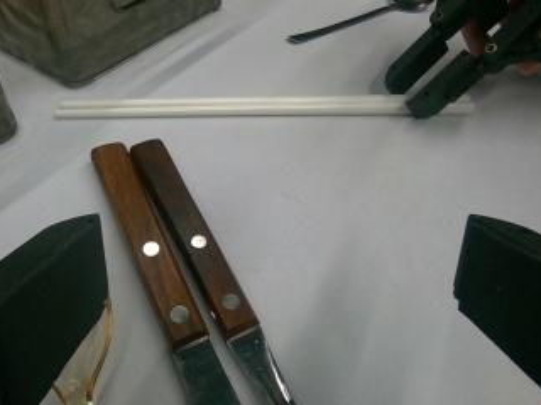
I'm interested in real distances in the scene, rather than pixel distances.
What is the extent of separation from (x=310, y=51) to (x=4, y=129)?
0.649 feet

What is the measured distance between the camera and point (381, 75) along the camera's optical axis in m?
0.259

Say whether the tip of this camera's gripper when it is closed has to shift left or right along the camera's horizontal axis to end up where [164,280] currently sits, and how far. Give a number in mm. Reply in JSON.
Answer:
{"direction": "left", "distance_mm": 39}

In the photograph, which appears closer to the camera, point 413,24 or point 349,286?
point 349,286

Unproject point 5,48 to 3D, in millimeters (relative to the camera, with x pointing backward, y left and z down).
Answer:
(-203, 154, -90)

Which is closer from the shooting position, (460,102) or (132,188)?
(132,188)

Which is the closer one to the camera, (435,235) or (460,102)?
(435,235)

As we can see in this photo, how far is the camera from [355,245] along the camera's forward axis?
164mm

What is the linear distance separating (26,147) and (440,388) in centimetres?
20.1

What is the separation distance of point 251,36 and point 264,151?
0.120 meters

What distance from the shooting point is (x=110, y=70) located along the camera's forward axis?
0.701 feet

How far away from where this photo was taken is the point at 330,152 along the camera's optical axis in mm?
200

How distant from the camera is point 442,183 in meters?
0.199

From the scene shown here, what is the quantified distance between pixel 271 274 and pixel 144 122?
0.107 metres

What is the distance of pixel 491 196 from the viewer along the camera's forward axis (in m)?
0.198

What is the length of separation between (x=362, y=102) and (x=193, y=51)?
115 millimetres

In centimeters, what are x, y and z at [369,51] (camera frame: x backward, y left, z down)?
(-27.8, -7.3, -11.3)

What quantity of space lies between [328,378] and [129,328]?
71 millimetres

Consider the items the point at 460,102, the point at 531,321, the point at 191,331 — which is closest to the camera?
the point at 531,321

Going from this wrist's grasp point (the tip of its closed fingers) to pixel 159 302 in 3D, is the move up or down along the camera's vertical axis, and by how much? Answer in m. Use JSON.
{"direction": "down", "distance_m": 0.027}

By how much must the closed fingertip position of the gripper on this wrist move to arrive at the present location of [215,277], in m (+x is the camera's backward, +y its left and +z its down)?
(-0.018, 0.022, 0.020)

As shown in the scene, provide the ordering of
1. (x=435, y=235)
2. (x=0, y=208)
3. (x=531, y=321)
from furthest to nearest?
(x=435, y=235), (x=0, y=208), (x=531, y=321)

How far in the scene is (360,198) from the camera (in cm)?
18.2

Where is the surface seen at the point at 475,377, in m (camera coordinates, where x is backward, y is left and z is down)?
(-0.136, -0.074, 0.063)

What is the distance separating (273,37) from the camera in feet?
0.879

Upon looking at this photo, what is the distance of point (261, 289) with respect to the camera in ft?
0.468

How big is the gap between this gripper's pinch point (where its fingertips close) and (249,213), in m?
0.052
